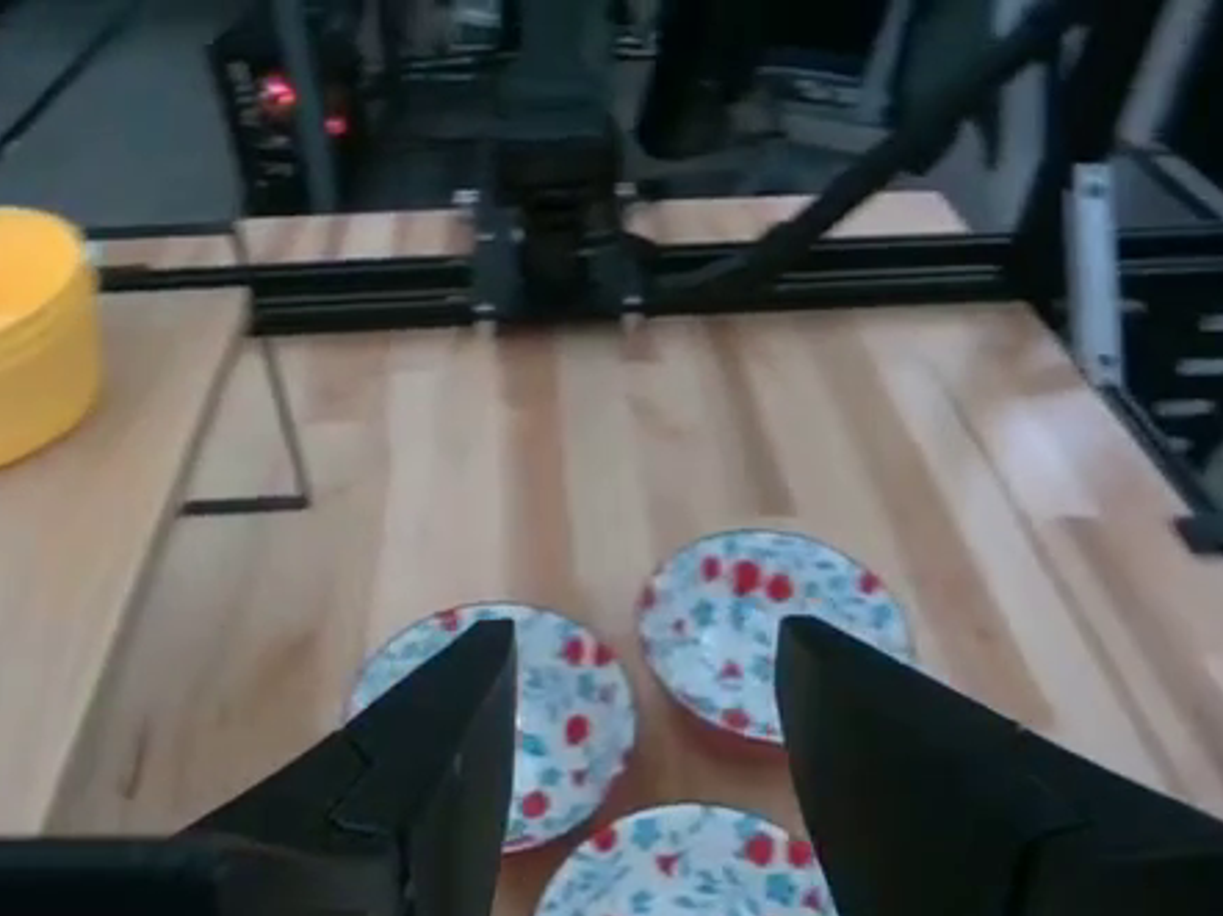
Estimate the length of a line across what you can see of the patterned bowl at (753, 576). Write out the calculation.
Physical size ≈ 10.6 cm
Edges: (667, 686), (856, 565)
Size in the image = sqrt((856 - 667)^2 + (686 - 565)^2) = 224 px
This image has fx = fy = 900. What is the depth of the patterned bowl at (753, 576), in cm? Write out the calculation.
Depth = focal length * physical size / size in the image = 900 * 10.6 / 224 = 42.6 cm
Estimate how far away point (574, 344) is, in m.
0.655
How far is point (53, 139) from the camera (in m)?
3.014
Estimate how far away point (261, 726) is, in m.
0.427
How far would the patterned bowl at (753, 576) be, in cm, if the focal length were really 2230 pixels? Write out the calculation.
Depth = focal length * physical size / size in the image = 2230 * 10.6 / 224 = 105.5 cm
